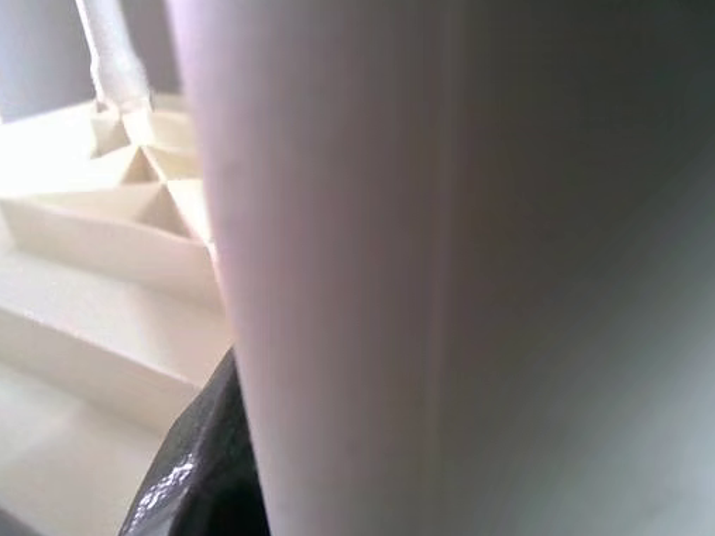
The estimated depth of the spot at pixel (188,457) from the camera is 6.3 centimeters.
The depth of the spot at pixel (530,275) is 4.7 centimeters.
Between the spot at pixel (202,397) and the spot at pixel (612,76), the nearer to the camera turns out to be the spot at pixel (612,76).
Looking through the camera, the spot at pixel (671,148) is about 4.2 centimeters away.
